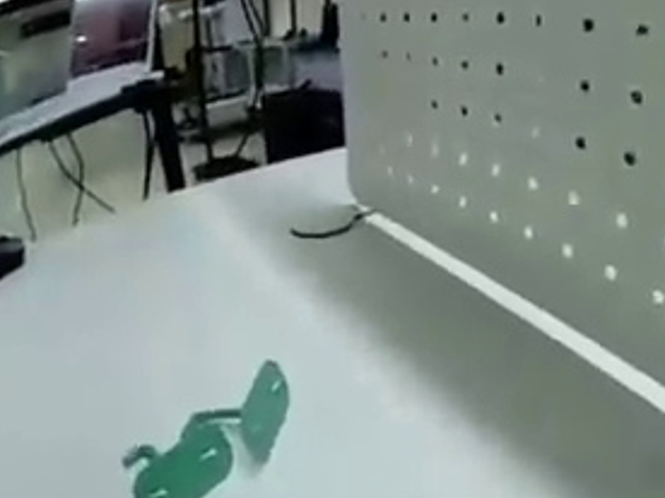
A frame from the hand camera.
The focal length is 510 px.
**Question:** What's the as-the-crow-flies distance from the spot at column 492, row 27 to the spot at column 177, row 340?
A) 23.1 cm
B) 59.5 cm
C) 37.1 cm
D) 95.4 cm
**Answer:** A) 23.1 cm

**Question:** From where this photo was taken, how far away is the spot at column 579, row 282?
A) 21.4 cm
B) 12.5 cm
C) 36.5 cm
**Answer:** A) 21.4 cm

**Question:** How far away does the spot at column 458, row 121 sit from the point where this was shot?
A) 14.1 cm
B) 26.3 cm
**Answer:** B) 26.3 cm

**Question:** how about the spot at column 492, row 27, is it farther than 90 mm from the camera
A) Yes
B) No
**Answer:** A) Yes

